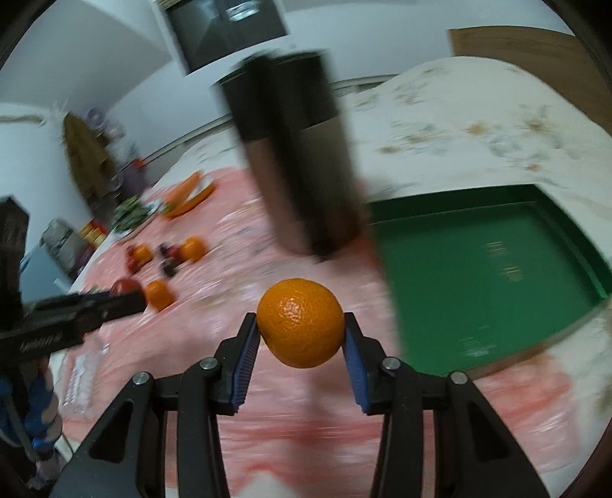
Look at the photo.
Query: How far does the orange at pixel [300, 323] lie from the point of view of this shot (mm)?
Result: 94 mm
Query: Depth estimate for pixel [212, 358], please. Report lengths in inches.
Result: 3.1 in
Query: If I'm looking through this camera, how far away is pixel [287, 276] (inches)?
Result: 10.5 in
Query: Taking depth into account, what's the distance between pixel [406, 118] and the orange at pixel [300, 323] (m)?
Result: 0.735 m
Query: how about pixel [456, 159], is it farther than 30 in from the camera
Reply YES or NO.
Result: NO
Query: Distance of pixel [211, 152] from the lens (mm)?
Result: 936 mm
